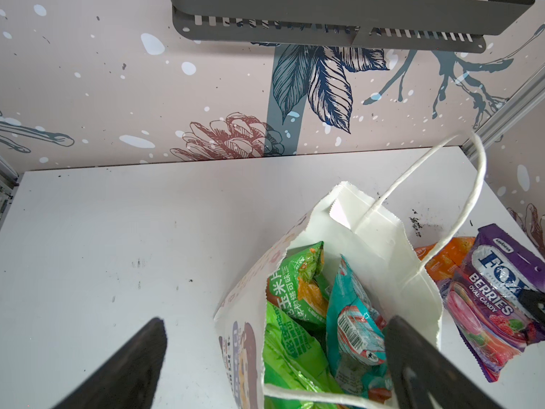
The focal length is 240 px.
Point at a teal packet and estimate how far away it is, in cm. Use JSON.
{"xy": [351, 330], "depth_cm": 25.2}
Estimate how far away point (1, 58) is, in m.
0.354
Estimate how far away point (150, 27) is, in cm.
36.5
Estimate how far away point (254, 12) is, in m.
0.225
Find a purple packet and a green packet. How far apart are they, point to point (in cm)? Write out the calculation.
Purple packet: pixel (500, 286), depth ≈ 30.2 cm
Green packet: pixel (298, 279), depth ≈ 33.1 cm
Gap in the image plane ≈ 25.2 cm
Depth gap = 33.1 − 30.2 = 2.9 cm
Straight-line distance = √(gap in the image plane² + depth gap²) = √(25.2² + 2.9²) = 25.4 cm
